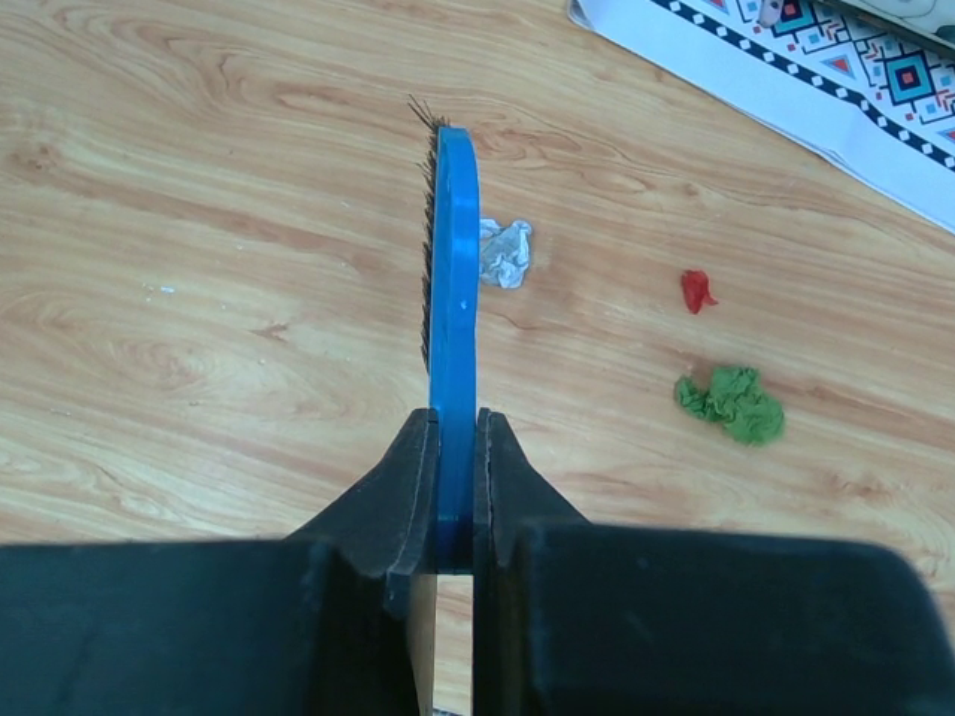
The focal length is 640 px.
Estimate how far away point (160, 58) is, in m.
0.427
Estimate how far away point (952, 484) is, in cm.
42.1
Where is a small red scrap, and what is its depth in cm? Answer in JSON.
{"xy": [697, 291], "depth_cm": 42.3}
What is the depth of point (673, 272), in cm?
42.7
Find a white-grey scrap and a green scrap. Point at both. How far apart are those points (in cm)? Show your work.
White-grey scrap: at (505, 251), depth ≈ 41.0 cm
Green scrap: at (733, 404), depth ≈ 39.4 cm
Difference in the image plane ≈ 17.0 cm
Depth difference = 41.0 - 39.4 = 1.6 cm
Distance = √(difference in the image plane² + depth difference²) = √(17.0² + 1.6²) = 17.1 cm
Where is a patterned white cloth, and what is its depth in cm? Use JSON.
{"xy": [872, 121], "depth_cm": 43.7}
